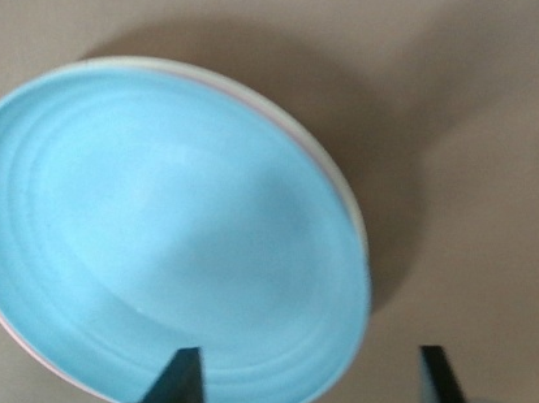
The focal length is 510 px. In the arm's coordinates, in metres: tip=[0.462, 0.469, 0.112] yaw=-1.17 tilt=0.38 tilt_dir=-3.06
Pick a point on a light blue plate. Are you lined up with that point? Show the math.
Light blue plate: at (150, 213)
Going straight down, the gripper lands at: (340, 231)
Error right in the picture ≈ -0.096 m
Error up in the picture ≈ -0.002 m
Picture right, in the arm's axes = (cos(yaw), sin(yaw)) = (cos(-1.17), sin(-1.17)) = (0.390, -0.921)
Picture up, in the arm's axes = (-sin(yaw), cos(yaw)) = (0.921, 0.390)
Move = error right × picture right + error up × picture up = -0.096 × (0.390, -0.921) + (-0.002) × (0.921, 0.390) = (-0.039, 0.088) m
Target = tip + move = (0.462, 0.469) + (-0.039, 0.088) = (0.423, 0.557) m
Distance to move = √((-0.039)² + 0.088²) = 0.096 m
Lined up (within 0.02 m)? 0.096 ≥ 0.02, so no
